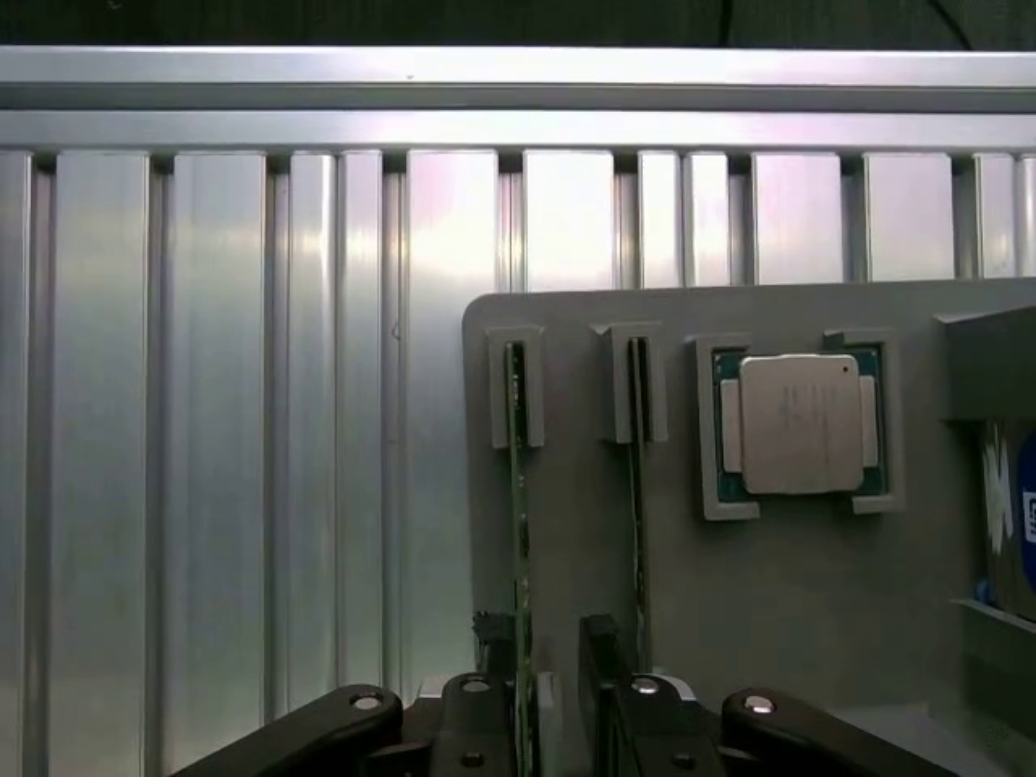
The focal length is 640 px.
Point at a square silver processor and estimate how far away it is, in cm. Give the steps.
Position in the image: (800, 397)
Endpoints: (799, 354), (803, 492)
Span in pixels = √((803 - 799)² + (492 - 354)²) = 138 px
Actual span ≈ 4.2 cm
Distance = focal length × actual span / span in pixels = 640 × 4.2 / 138 = 19.5 cm
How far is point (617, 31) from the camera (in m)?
1.096
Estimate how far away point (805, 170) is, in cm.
22.1
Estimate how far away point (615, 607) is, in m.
0.205
